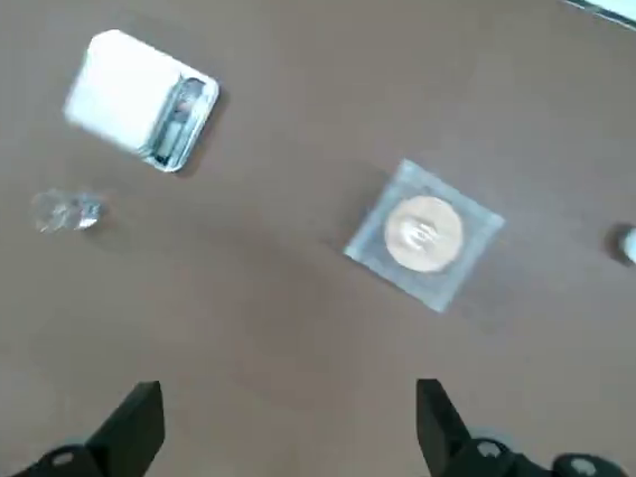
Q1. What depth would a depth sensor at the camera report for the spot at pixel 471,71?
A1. Around 58 cm

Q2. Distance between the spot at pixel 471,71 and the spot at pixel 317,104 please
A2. Around 21 cm

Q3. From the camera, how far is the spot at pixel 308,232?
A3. Around 62 cm

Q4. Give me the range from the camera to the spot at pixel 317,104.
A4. Around 61 cm

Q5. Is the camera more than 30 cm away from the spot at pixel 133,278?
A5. Yes

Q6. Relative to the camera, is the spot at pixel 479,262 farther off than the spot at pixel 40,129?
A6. No

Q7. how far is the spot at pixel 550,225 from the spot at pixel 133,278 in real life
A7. Around 61 cm

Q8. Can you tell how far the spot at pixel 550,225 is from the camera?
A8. Around 57 cm

